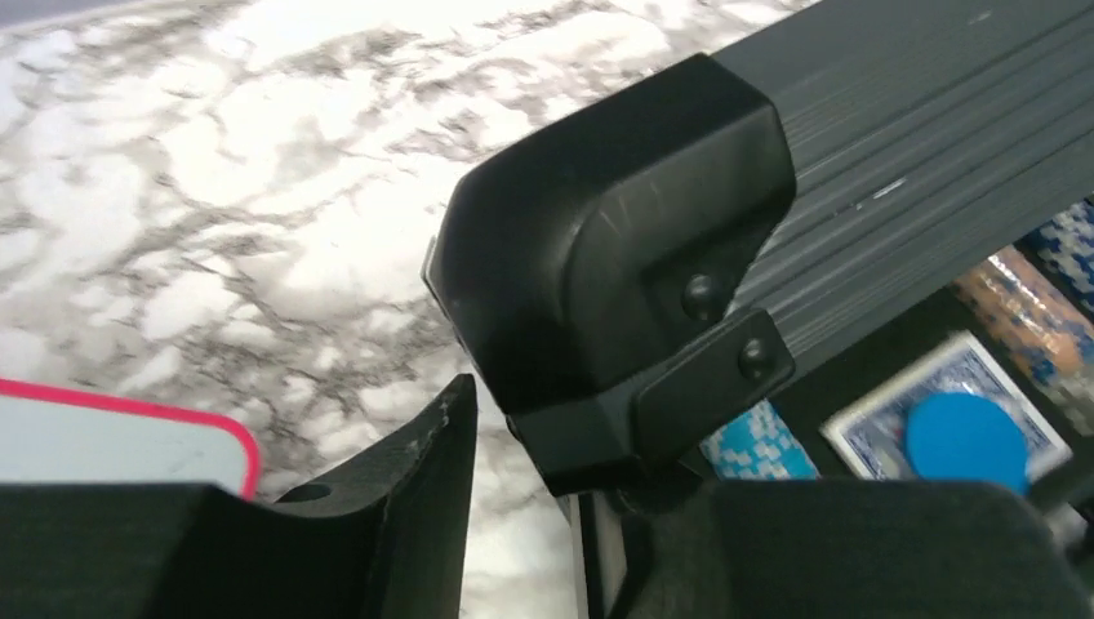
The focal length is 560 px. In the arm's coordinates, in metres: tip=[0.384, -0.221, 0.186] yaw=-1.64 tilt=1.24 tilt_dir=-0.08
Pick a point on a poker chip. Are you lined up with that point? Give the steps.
Poker chip: at (963, 435)
Where the gripper would land if lowered straight down: (524, 386)
Gap right in the image ≈ 0.184 m
Gap up in the image ≈ 0.000 m
Image right, in the arm's axes = (cos(yaw), sin(yaw)) = (cos(-1.64), sin(-1.64)) = (-0.069, -0.998)
Image up, in the arm's axes = (-sin(yaw), cos(yaw)) = (0.998, -0.069)
Move = gap right × image right + gap up × image up = 0.184 × (-0.069, -0.998) + 0.000 × (0.998, -0.069) = (-0.013, -0.184) m
New position = tip + move = (0.384, -0.221) + (-0.013, -0.184) = (0.371, -0.405) m
Length of the move = √((-0.013)² + (-0.184)²) = 0.184 m
Lined up (within 0.02 m)? 0.184 ≥ 0.02, so no
